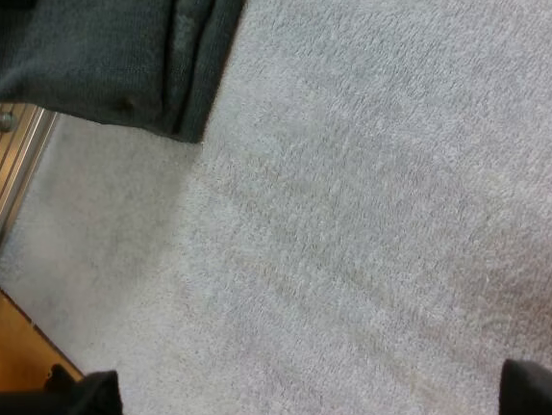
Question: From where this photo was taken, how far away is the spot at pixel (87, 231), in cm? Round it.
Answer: That's 50 cm.

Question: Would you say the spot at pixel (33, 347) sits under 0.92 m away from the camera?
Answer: yes

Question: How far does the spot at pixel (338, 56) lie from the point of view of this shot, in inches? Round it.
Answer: Somewhere near 15 in.

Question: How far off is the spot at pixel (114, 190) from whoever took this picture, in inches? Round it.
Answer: It's about 19 in away.

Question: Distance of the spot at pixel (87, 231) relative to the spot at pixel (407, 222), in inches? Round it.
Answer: Close to 11 in.

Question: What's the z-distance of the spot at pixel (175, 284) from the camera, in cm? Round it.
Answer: Maybe 44 cm.

